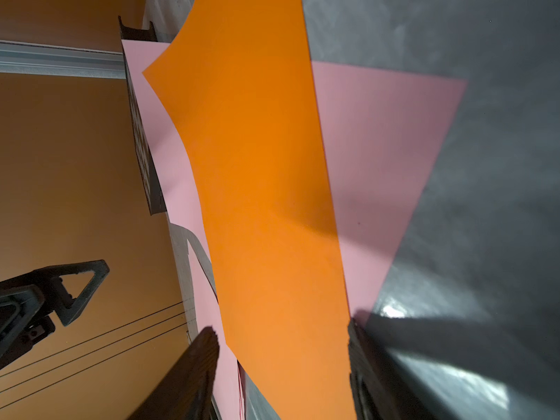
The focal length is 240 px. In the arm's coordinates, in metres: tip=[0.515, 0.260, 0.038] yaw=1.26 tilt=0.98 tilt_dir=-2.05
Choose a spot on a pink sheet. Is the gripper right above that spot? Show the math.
Pink sheet: at (386, 112)
Going straight down, the gripper lands at: (331, 311)
Gap right in the image ~ 0.016 m
Gap up in the image ~ 0.081 m
Image right, in the arm's axes = (cos(yaw), sin(yaw)) = (cos(1.26), sin(1.26)) = (0.306, 0.952)
Image up, in the arm's axes = (-sin(yaw), cos(yaw)) = (-0.952, 0.306)
Move = gap right * image right + gap up * image up = 0.016 * (0.306, 0.952) + 0.081 * (-0.952, 0.306) = (-0.072, 0.040) m
New position = tip + move = (0.515, 0.260) + (-0.072, 0.040) = (0.443, 0.300) m
Distance to move = sqrt((-0.072)**2 + 0.040**2) = 0.082 m
Lined up (within 0.02 m)? 0.082 >= 0.02, so no
